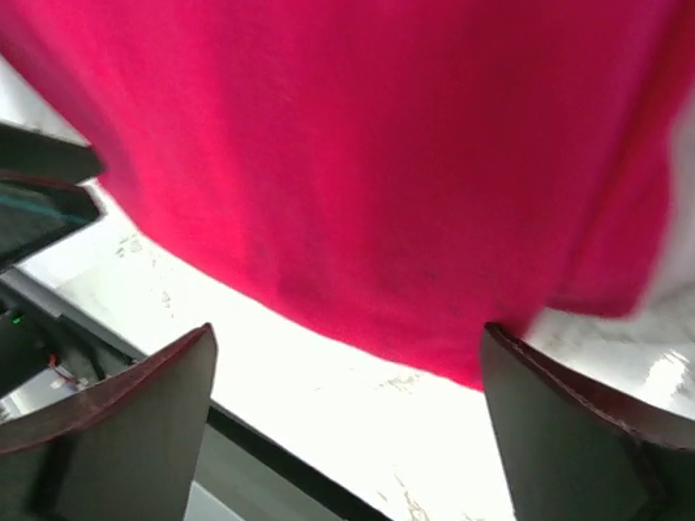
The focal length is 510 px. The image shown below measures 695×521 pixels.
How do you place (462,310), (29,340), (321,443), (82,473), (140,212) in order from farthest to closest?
(29,340)
(321,443)
(140,212)
(462,310)
(82,473)

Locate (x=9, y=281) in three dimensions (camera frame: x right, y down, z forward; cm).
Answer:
(-31.7, 2.0, 47.8)

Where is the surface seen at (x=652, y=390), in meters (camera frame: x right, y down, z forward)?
(0.082, 0.035, 0.135)

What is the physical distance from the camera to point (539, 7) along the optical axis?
96mm

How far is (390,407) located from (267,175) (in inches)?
4.29

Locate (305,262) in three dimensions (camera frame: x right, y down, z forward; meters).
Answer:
(-0.015, 0.001, 0.188)

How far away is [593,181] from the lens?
111 mm

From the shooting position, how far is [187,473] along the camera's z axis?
12.4cm

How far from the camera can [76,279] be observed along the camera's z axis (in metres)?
0.370

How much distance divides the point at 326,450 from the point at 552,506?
189 mm

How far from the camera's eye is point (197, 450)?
0.131 meters

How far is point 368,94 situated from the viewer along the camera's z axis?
0.130 m

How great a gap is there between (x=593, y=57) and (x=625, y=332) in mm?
72

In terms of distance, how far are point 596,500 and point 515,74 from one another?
0.082 metres

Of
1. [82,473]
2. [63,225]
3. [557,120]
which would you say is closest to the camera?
[82,473]

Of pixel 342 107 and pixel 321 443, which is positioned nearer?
pixel 342 107

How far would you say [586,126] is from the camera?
0.104 m

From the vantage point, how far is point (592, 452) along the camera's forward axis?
80 mm

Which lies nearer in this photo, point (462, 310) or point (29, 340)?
point (462, 310)

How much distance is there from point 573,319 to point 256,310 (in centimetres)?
14.5

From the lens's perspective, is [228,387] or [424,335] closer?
[424,335]

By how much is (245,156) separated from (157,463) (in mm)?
102

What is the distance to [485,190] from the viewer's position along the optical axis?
12.7cm
